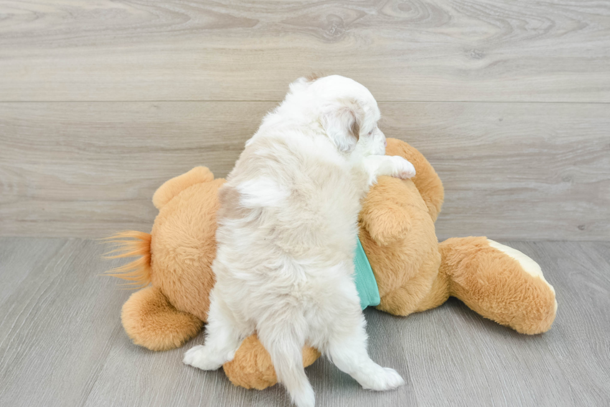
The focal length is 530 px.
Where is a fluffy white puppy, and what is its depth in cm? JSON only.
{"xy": [298, 237], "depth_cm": 49.2}
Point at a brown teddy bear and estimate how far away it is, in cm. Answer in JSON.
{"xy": [383, 247], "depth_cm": 57.1}
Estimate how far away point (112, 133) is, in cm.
73.8
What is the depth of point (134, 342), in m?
0.589
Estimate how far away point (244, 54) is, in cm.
68.6
